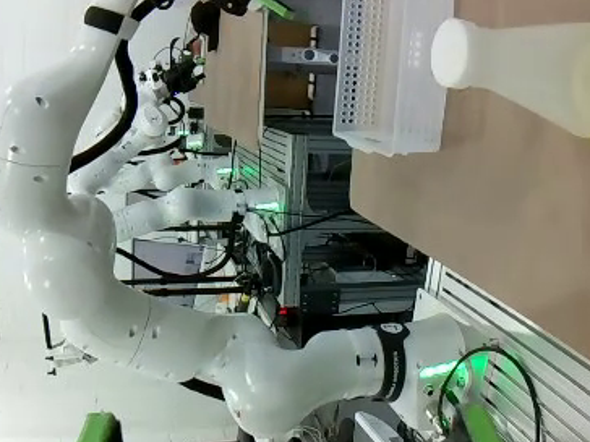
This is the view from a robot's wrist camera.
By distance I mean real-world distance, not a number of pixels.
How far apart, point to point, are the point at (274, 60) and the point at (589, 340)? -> 161 centimeters.
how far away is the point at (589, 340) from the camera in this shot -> 49 centimeters.
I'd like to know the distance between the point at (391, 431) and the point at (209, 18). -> 189 centimeters.
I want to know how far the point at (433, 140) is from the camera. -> 74 centimeters.
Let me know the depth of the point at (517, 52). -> 40 centimeters.
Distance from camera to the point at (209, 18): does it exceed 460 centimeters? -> Nope.
